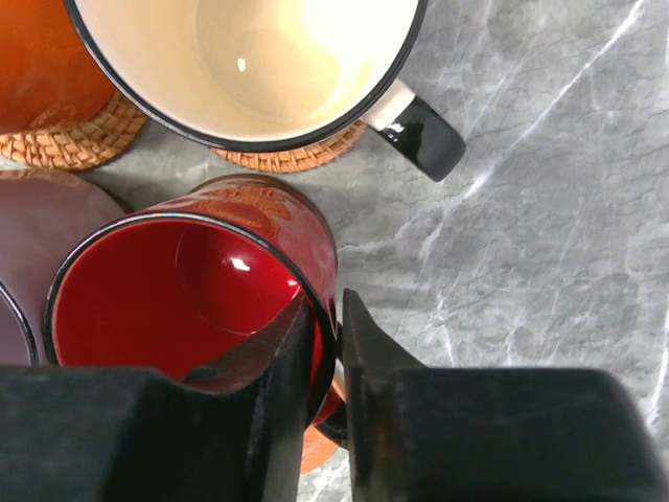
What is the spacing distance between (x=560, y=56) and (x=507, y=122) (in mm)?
37

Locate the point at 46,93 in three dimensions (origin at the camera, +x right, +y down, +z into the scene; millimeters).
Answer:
(-101, -53, 138)

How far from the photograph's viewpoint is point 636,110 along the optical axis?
0.642ft

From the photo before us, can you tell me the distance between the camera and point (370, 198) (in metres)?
0.21

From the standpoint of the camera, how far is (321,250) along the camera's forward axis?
16.1 centimetres

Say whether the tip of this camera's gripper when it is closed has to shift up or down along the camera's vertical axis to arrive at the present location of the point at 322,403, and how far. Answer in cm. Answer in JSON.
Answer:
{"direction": "down", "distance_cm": 3.0}

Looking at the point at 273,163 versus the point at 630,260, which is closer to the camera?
the point at 273,163

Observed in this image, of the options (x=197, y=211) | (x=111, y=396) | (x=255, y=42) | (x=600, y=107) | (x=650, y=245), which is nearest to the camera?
(x=111, y=396)

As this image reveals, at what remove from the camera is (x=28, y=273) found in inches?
4.90

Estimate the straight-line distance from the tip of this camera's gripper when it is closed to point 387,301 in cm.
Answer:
7.9

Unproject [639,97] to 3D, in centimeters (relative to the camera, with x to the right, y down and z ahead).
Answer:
(14.2, -7.2, 19.4)

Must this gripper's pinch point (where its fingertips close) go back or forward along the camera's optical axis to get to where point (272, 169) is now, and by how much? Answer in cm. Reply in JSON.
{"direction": "forward", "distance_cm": 4.7}

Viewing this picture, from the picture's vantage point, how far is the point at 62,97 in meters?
0.15

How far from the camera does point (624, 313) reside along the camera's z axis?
226mm

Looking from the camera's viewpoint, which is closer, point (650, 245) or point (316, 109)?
point (316, 109)

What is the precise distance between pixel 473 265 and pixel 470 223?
0.02 m

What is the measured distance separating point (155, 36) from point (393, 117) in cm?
7.7

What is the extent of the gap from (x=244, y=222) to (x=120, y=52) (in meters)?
0.05

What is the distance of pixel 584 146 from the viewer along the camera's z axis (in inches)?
7.89

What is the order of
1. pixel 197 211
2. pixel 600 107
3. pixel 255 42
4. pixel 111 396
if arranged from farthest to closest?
pixel 600 107
pixel 255 42
pixel 197 211
pixel 111 396

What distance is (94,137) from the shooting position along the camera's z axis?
190mm

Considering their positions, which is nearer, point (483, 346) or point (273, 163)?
point (273, 163)

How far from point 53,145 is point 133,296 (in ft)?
0.30

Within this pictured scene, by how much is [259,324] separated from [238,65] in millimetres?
120

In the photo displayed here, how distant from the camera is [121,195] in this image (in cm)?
20.3

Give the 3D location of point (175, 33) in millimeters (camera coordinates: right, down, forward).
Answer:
(-58, -74, 141)

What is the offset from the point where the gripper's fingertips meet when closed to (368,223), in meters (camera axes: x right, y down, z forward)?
(0.019, -0.032, 0.060)
